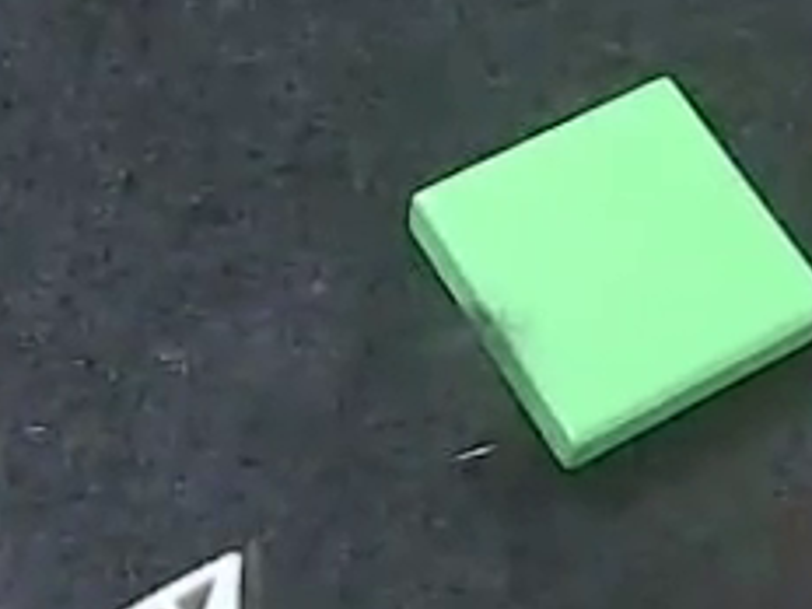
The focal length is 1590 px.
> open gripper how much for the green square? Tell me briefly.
Probably around 35 mm.
